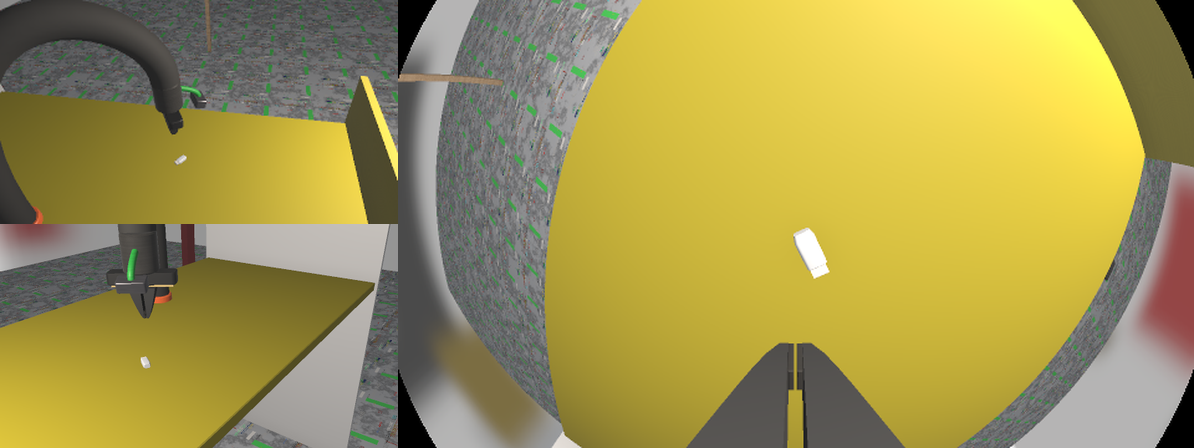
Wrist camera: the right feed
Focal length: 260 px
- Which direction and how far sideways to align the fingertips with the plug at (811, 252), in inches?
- right: 0.5 inches
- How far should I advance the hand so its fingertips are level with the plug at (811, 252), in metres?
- 0.101 metres
